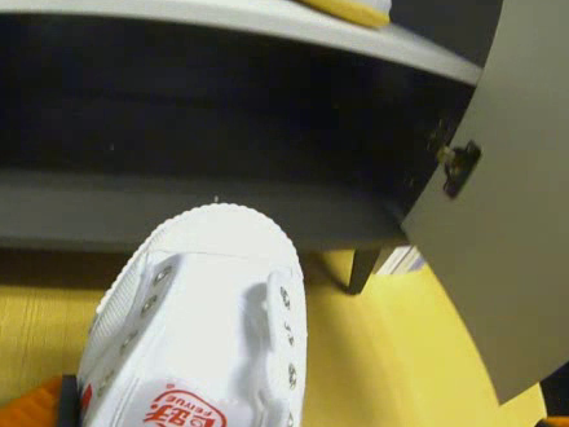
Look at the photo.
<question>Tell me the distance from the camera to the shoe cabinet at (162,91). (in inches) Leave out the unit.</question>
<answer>19.5</answer>
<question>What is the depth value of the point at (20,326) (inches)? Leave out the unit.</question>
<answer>12.1</answer>
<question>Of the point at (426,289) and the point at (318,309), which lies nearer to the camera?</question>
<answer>point at (318,309)</answer>
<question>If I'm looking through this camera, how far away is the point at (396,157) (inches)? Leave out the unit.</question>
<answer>18.2</answer>
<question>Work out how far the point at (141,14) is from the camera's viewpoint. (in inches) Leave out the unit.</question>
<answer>7.9</answer>
